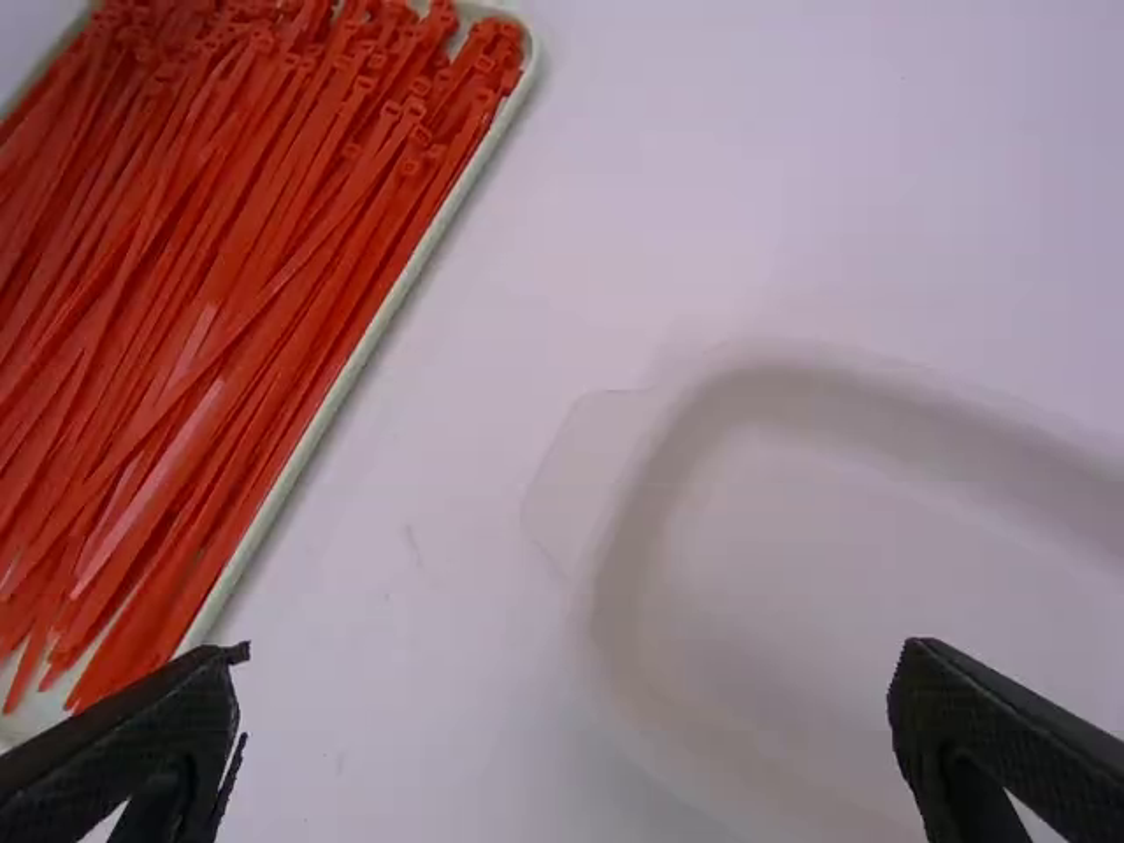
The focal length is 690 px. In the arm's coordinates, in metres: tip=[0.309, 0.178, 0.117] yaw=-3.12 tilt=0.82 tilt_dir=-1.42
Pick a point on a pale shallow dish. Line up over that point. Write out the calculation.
Pale shallow dish: pixel (41, 710)
Where the gripper would land: (626, 686)
Offset right in the image ≈ -0.223 m
Offset up in the image ≈ -0.007 m
Image right, in the arm's axes = (cos(yaw), sin(yaw)) = (cos(-3.12), sin(-3.12)) = (-1.000, -0.022)
Image up, in the arm's axes = (-sin(yaw), cos(yaw)) = (0.022, -1.000)
Move = offset right × image right + offset up × image up = -0.223 × (-1.000, -0.022) + (-0.007) × (0.022, -1.000) = (0.223, 0.012) m
Goal = tip + move = (0.309, 0.178) + (0.223, 0.012) = (0.532, 0.190) m
Distance to move = √(0.223² + 0.012²) = 0.223 m
Lined up before the move (within 0.02 m)? 0.223 ≥ 0.02, so no
